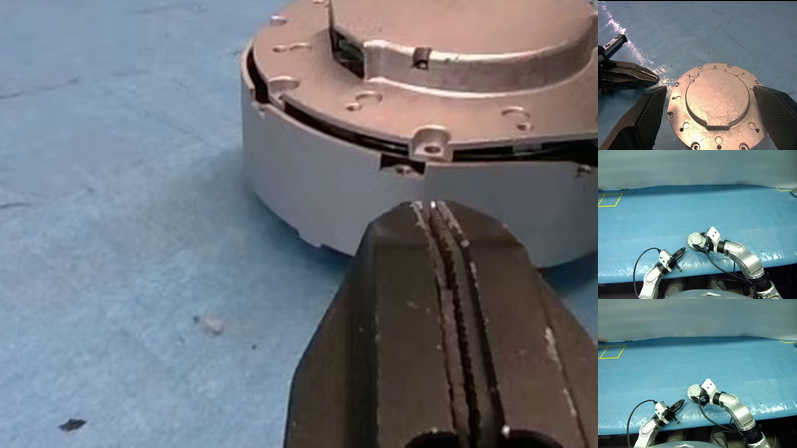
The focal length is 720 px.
Operator: Let me know the depth of pixel (210,124). Answer in centimeters.
Robot: Roughly 20.0 cm.
Operator: Estimate how far from the lens the metal motor housing at pixel (431,166) is. Answer in centimeters.
Robot: Roughly 12.2 cm from the viewpoint.
Operator: Looking at this photo, would you say pixel (100,27) is nearer to the camera than pixel (533,1)?
Robot: No.
Operator: whether pixel (111,162) is farther from the viewer than pixel (292,261)
Robot: Yes.
Operator: Range to pixel (51,151)? Answer in centimeters.
Robot: It's 18.4 cm away.
Operator: Please tell me the depth of pixel (361,88) as seen from the camera. Answer in centimeters.
Robot: Around 13.4 cm.
